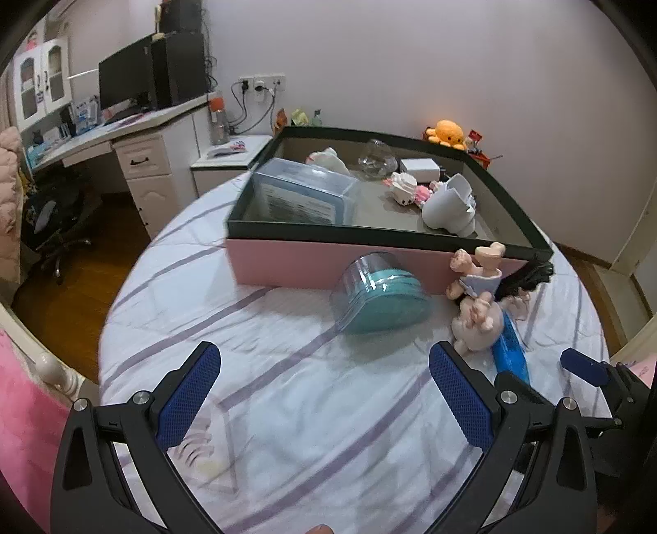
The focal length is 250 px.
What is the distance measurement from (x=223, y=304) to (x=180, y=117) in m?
1.09

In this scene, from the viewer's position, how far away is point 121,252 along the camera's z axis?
1.21m

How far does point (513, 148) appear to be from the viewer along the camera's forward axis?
41.19 inches

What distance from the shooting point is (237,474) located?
0.10 meters

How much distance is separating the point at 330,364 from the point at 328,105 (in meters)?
1.29

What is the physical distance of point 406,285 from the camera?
0.15 meters

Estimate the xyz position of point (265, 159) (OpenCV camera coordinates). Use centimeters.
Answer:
(-5.9, -11.5, 23.9)

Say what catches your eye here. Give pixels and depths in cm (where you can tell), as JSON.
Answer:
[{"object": "blue flat case", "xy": [509, 351], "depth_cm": 14.7}, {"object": "white holder", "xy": [450, 203], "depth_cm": 21.7}, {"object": "monitor", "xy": [127, 82]}, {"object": "clear blue case", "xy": [304, 191]}, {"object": "nightstand", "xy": [230, 160], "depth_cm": 100.5}, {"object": "teal round jar", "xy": [380, 294], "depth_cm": 13.9}]

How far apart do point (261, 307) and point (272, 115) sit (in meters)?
1.30

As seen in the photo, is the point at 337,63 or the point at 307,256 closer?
the point at 307,256

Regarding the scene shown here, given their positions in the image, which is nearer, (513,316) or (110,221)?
(513,316)

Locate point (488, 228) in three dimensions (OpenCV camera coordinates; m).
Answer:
(0.210, -0.054, 0.267)

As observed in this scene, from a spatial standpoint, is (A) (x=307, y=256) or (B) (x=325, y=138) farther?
(B) (x=325, y=138)

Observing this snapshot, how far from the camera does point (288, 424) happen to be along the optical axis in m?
0.13

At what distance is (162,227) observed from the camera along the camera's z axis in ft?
3.56

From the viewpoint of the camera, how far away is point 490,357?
158mm

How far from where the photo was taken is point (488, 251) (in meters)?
0.14

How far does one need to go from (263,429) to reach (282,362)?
4.6cm
